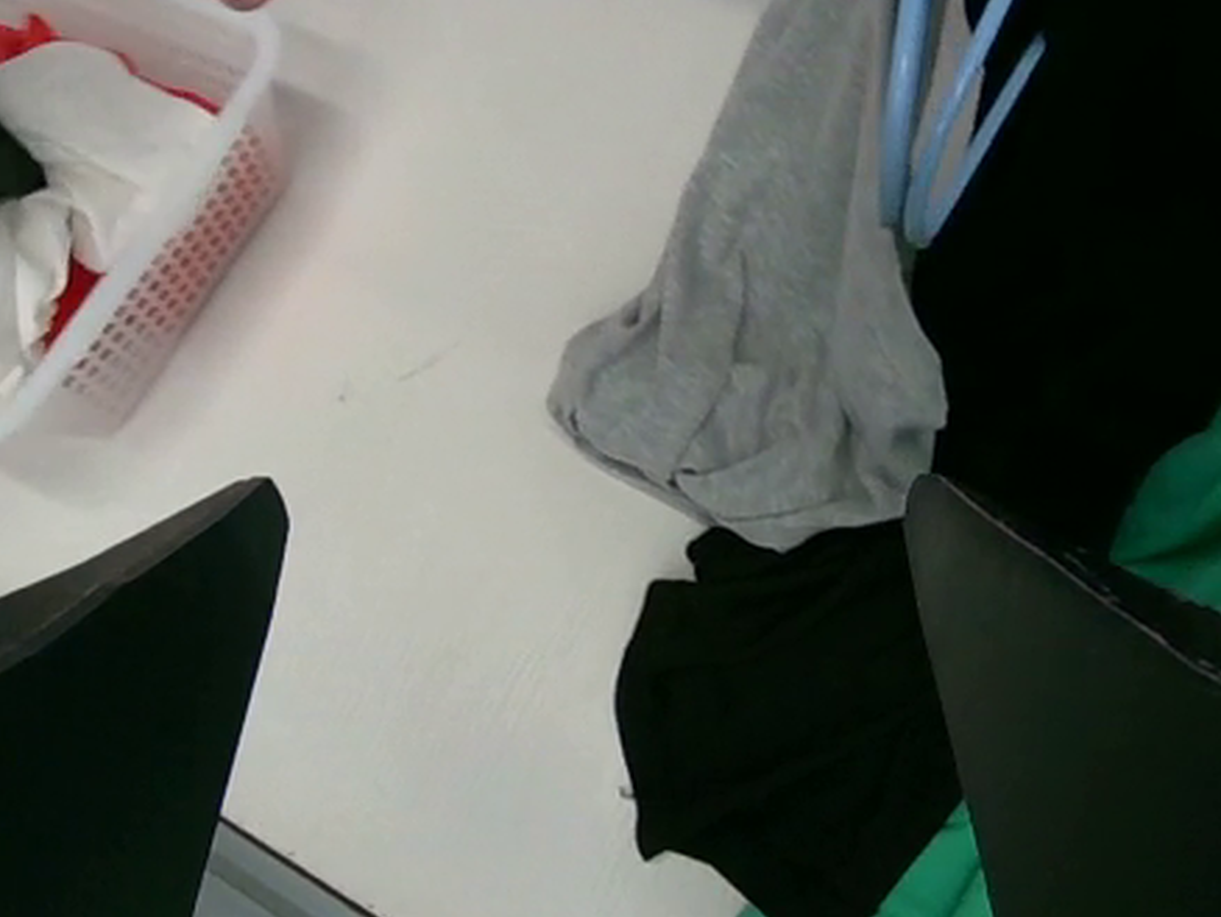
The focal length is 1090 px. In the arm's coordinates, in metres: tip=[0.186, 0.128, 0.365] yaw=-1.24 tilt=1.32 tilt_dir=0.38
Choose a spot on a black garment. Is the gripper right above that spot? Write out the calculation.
Black garment: pixel (1094, 288)
Spot straight below the gripper: (744, 760)
Offset right in the picture ~ 0.159 m
Offset up in the picture ~ 0.179 m
Picture right, in the arm's axes = (cos(yaw), sin(yaw)) = (cos(-1.24), sin(-1.24)) = (0.325, -0.946)
Picture up, in the arm's axes = (-sin(yaw), cos(yaw)) = (0.946, 0.325)
Move = offset right * picture right + offset up * picture up = 0.159 * (0.325, -0.946) + 0.179 * (0.946, 0.325) = (0.221, -0.092) m
New position = tip + move = (0.186, 0.128) + (0.221, -0.092) = (0.407, 0.036) m
Distance to move = sqrt(0.221**2 + (-0.092)**2) = 0.239 m
Lined up (within 0.02 m)? 0.239 >= 0.02, so no
